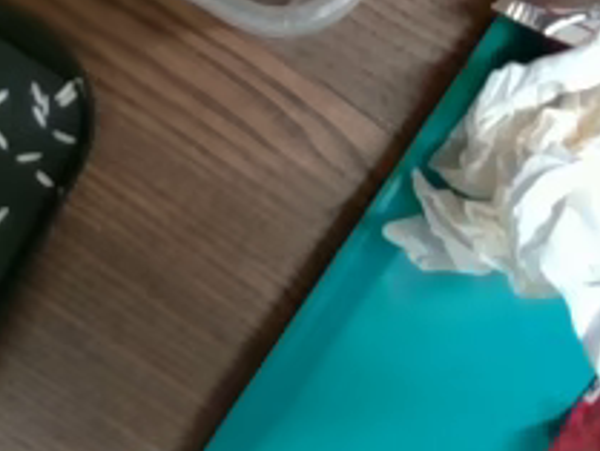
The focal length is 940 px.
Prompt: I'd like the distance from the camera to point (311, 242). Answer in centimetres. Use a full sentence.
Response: The camera sees point (311, 242) at a depth of 28.2 cm.

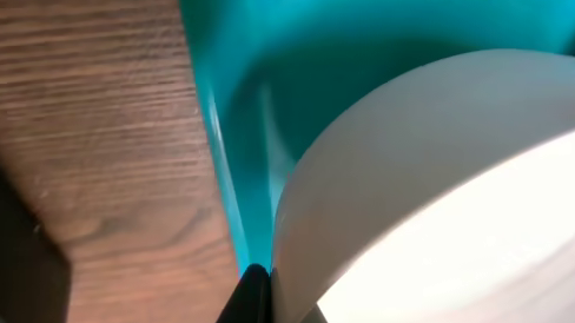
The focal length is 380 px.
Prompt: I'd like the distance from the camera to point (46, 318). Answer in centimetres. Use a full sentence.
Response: The camera sees point (46, 318) at a depth of 13.6 cm.

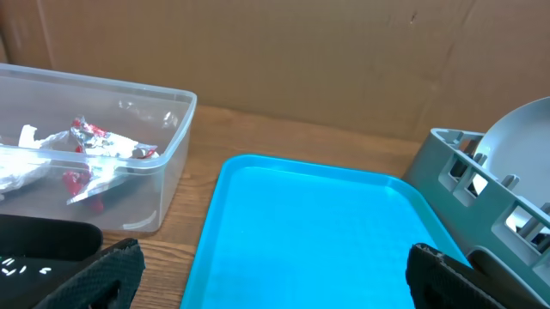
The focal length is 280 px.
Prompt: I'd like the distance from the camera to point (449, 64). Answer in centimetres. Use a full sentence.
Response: The camera sees point (449, 64) at a depth of 56.1 cm.

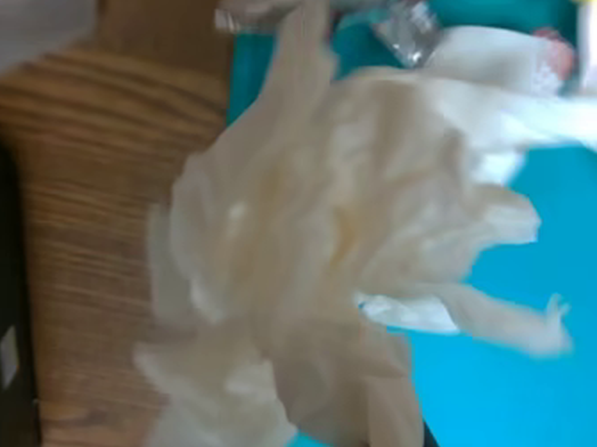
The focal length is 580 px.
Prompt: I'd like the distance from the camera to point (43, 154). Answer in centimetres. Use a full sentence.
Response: The camera sees point (43, 154) at a depth of 22.6 cm.

